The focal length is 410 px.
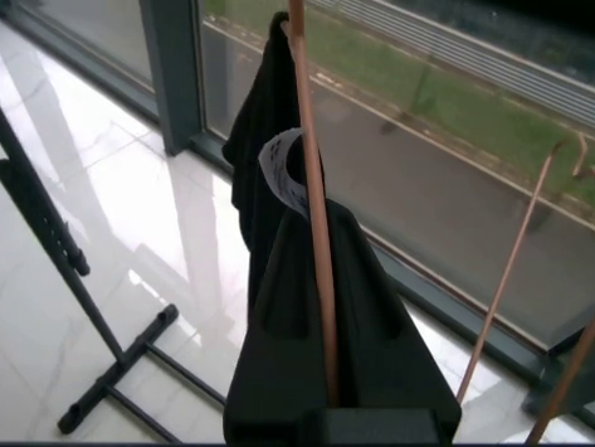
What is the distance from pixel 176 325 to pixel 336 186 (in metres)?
0.656

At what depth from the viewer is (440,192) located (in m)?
1.112

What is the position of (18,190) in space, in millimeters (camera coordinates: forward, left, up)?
(586, 417, 49)

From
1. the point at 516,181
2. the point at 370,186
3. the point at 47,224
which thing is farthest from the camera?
the point at 370,186

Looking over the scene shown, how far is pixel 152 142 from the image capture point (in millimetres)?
1603

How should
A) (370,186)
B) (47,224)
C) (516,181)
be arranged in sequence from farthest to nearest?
(370,186), (516,181), (47,224)

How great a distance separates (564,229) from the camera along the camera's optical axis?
0.979 m

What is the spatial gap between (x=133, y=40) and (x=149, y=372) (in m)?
1.216

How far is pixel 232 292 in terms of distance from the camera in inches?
49.49

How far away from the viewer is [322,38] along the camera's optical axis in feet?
3.348

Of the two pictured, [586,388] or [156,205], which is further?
[156,205]

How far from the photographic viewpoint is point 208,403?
3.479ft

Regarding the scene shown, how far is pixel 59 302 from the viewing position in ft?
3.812

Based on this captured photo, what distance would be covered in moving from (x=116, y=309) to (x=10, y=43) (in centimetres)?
157.4

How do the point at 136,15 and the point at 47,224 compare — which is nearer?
the point at 47,224

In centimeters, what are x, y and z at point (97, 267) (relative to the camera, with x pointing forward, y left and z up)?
(125.0, 62.7, -13.8)

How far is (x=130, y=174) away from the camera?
1491mm

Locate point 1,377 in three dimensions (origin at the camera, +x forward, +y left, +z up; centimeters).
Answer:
(102.0, 77.2, -40.2)

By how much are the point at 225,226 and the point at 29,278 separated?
2.042ft

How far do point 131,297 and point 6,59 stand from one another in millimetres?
1421

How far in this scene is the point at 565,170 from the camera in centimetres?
90.1

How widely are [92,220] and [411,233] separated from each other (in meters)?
1.049

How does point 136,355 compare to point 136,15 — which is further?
point 136,15
